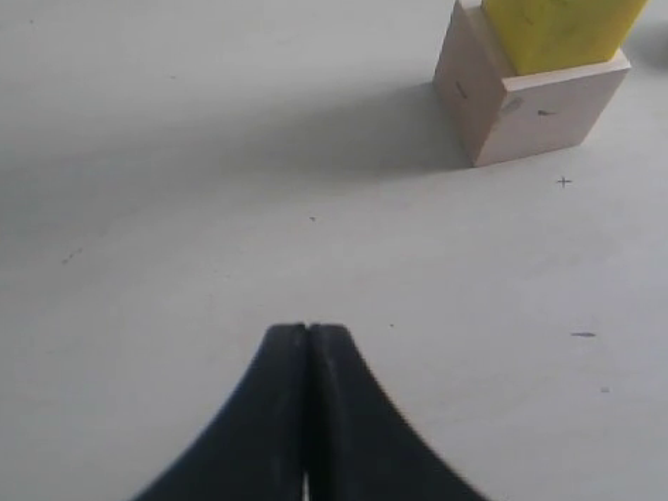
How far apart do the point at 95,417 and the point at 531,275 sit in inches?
10.32

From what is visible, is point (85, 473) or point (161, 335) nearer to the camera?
point (85, 473)

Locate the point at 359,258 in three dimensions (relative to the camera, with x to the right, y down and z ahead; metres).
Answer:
(0.015, 0.005, 0.427)

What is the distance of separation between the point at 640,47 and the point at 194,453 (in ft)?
1.76

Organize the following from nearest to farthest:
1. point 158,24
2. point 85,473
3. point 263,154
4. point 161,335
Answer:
1. point 85,473
2. point 161,335
3. point 263,154
4. point 158,24

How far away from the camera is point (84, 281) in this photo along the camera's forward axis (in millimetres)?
410

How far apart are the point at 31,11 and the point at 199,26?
0.418 feet

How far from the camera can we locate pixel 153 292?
1.341 feet

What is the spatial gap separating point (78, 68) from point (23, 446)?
0.26 meters

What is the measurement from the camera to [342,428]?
8.5cm

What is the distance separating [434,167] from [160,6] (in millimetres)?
246

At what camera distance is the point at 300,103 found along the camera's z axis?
0.48m

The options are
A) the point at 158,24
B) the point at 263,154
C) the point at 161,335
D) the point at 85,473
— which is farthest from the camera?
the point at 158,24

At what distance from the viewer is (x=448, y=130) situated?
477mm

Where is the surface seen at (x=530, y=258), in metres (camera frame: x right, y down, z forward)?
(0.120, 0.005, 0.434)

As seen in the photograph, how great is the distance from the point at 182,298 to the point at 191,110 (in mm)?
141

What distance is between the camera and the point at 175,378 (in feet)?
1.27

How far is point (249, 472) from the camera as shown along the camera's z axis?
0.246 feet

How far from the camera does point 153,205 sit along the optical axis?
436 millimetres

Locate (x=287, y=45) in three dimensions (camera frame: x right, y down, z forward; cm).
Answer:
(-3.5, -15.2, 50.5)

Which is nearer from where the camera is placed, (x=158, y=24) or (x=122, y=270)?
(x=122, y=270)

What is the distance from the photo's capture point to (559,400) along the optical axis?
15.55 inches

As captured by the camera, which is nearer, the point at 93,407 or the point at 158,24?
the point at 93,407
